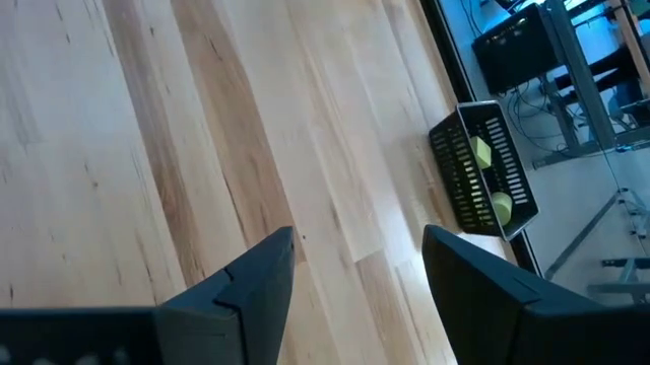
Question: What is the separation between the fingertips and the light green block at [485, 150]? Answer in cm.
Answer: 36.2 centimetres.

